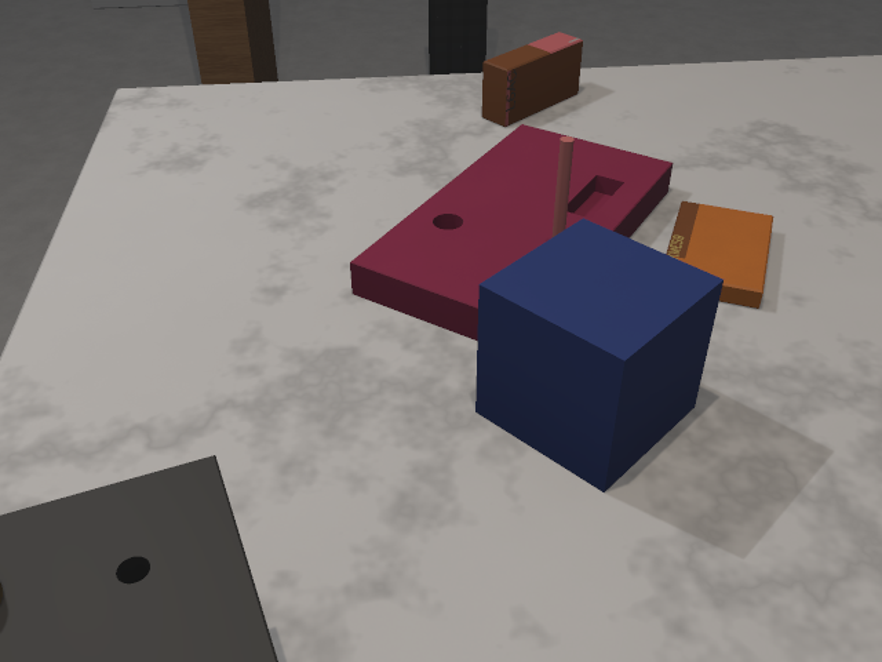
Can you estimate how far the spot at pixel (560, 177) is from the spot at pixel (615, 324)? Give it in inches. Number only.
3.8

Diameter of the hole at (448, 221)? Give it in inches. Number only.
0.5

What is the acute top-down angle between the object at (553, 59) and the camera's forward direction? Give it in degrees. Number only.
46

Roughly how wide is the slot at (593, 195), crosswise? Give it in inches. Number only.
0.6

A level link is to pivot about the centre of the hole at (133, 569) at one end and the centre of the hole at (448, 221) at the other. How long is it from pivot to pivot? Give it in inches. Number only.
9.3

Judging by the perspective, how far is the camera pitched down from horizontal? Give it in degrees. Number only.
38

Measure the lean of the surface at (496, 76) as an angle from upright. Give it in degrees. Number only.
0

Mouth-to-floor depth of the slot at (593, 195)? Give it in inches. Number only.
0.3

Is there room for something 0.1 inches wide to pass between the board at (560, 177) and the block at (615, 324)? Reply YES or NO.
YES.

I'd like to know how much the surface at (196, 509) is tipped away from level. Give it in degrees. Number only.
0

